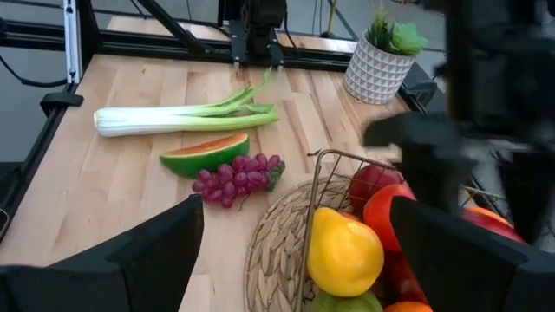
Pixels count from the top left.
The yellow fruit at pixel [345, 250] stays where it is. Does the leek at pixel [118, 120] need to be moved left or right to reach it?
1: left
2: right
2: right
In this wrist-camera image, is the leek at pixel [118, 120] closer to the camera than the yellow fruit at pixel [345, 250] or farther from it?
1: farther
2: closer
1: farther
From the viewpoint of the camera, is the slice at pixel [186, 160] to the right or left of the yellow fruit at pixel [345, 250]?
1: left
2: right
1: left
